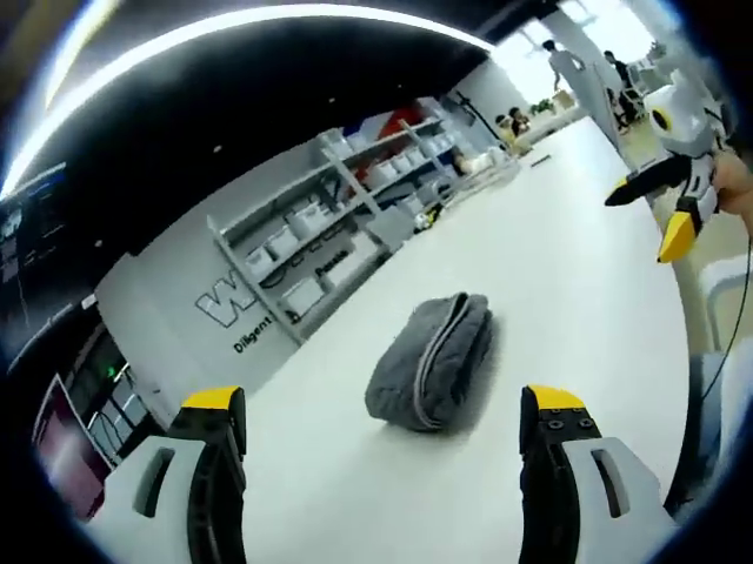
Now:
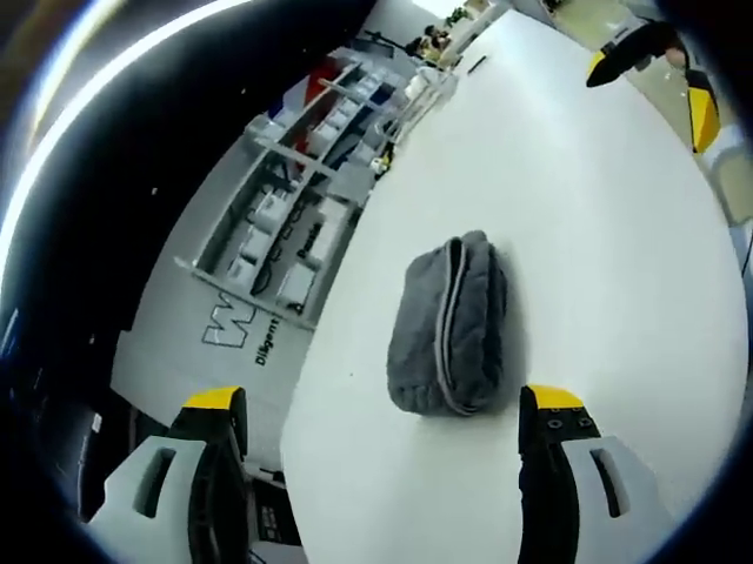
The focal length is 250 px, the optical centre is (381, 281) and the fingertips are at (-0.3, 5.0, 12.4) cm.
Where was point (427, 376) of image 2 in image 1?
[406, 381]
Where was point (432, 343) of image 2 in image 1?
[418, 358]
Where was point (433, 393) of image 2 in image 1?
[405, 397]
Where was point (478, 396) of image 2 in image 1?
[441, 407]
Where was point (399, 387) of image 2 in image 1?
[379, 387]
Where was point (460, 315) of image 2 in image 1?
[448, 345]
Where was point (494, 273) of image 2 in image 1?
[484, 330]
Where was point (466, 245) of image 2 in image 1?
[470, 300]
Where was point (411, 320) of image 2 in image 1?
[407, 341]
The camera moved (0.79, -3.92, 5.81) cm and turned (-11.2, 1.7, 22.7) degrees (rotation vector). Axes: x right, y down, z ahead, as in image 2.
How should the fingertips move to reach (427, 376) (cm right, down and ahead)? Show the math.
Match in image 1: (406, 381)
Lens distortion: small
Corrected for the turn = (406, 381) rotated by (11.2, -1.7, -22.7) degrees = (423, 314)
Disparity in y = 314 − 376 = -62 px
Pixels from centre = 314 − 281 = 33 px
Depth = (focal length × move down − pixels from centre × move ahead) / disparity = (250 × (-3.92) − 33 × 5.81) / (-62) = (-980 − 191.73) / (-62) = -1171.73 / (-62) = 18.9 cm
Right of the camera ≈ 3.8 cm
Down from the camera ≈ 7.7 cm
Offset = (right, down, depth) − fingertips = (3.8, 7.7, 18.9) − (-0.3, 5.0, 12.4) = (4.1, 2.7, 6.5) cm
Would closing now pinch that exact spot? no
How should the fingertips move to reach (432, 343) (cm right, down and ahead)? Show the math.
Match in image 1: (418, 358)
Lens distortion: small
Corrected for the turn = (418, 358) rotated by (11.2, -1.7, -22.7) degrees = (426, 290)
Disparity in y = 290 − 343 = -53 px
Pixels from centre = 290 − 281 = 9 px
Depth = (focal length × move down − pixels from centre × move ahead) / disparity = (250 × (-3.92) − 9 × 5.81) / (-53) = (-980 − 52.29) / (-53) = -1032.29 / (-53) = 19.5 cm
Right of the camera ≈ 4.1 cm
Down from the camera ≈ 5.0 cm
Offset = (right, down, depth) − fingertips = (4.1, 5.0, 19.5) − (-0.3, 5.0, 12.4) = (4.4, 0.0, 7.1) cm
Would closing now pinch that exact spot? no
